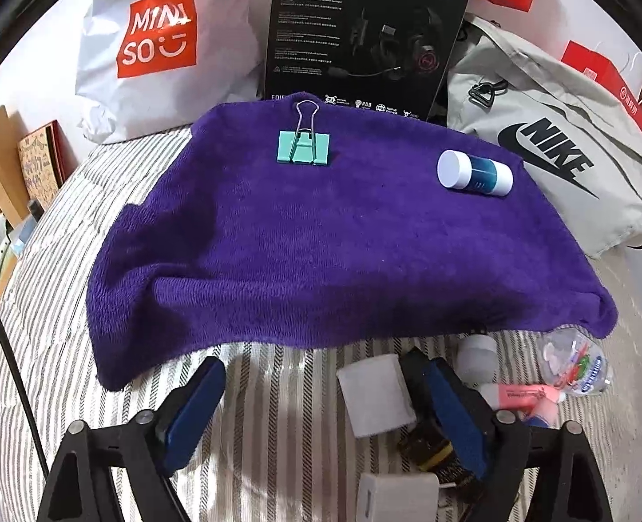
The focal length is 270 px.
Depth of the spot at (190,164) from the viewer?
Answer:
Around 16.4 cm.
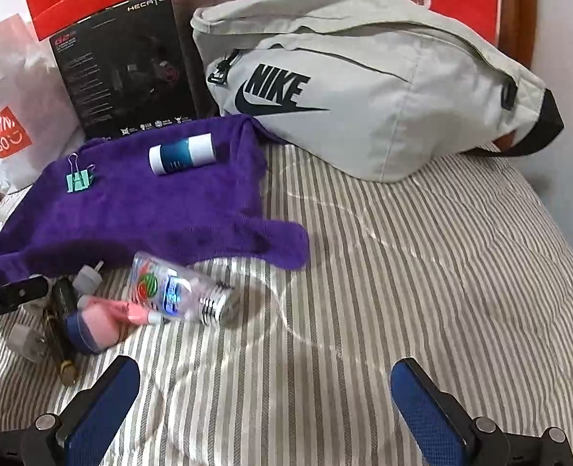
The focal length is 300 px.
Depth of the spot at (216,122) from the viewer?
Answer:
Around 35.7 cm.
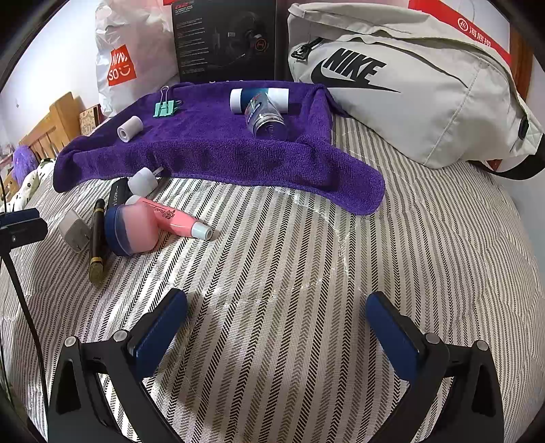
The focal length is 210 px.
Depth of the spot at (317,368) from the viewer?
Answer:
Around 8.7 cm.
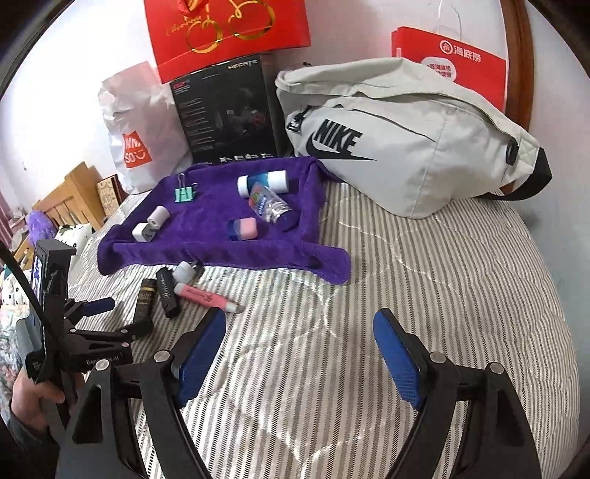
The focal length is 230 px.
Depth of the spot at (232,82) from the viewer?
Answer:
Around 32.2 cm.
